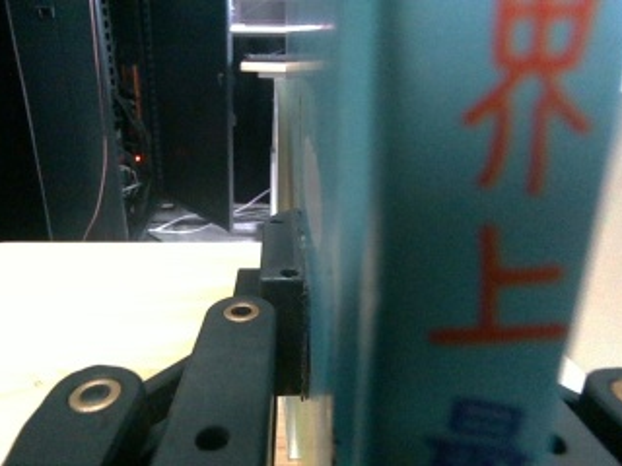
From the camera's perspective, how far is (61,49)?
3.854 feet

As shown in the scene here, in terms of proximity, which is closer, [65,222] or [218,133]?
[65,222]

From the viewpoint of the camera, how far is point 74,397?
0.061m

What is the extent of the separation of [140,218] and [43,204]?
1.475ft

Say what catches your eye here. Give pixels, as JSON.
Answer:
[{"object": "teal book", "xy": [471, 233]}]

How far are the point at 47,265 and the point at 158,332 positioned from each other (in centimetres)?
15.9

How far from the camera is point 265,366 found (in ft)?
0.222

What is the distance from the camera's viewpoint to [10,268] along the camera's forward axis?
0.358 m

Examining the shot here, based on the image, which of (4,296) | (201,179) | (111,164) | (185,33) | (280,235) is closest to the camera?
(280,235)

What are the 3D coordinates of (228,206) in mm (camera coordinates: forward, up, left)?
(1651, 103, 329)

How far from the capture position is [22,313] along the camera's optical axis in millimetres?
302

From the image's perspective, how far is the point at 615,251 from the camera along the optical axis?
261 mm

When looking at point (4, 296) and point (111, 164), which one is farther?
point (111, 164)

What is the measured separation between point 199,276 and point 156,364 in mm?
113

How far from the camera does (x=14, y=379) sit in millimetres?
243

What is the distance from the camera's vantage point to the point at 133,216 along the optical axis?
166.6 cm

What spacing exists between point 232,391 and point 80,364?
0.247 meters

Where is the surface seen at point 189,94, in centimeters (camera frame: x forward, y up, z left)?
(163.7, 54.9, 48.2)
